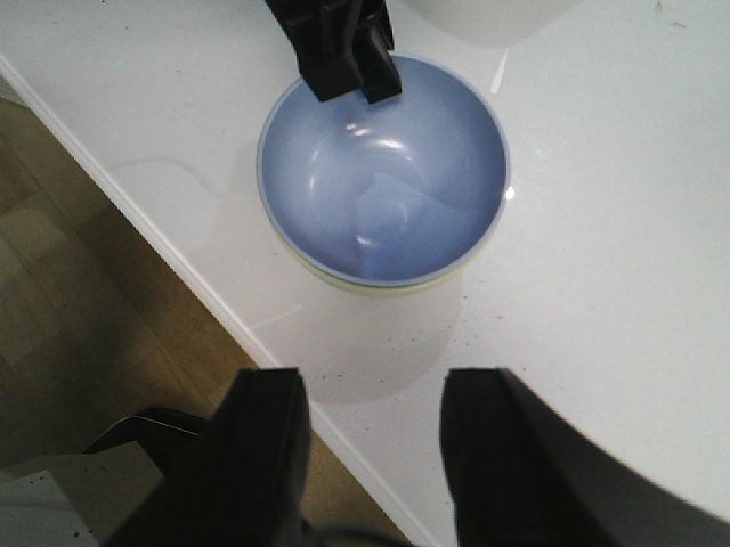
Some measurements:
Give the depth of point x=365, y=62 relative to the camera. [inches] 11.5
Say how far point x=521, y=120 is from point x=551, y=220. [inches] 3.1
What is the depth value of point x=521, y=120, in inches? 15.1
Point x=666, y=42 farther than point x=551, y=220 by, in inches? 2.2
Under 70 inches from the camera, point x=11, y=124? Yep.
Is point x=187, y=228 or is point x=102, y=358 the farther one from the camera? point x=102, y=358
What distance separates point x=365, y=62 from point x=102, y=358, in inches? 39.4
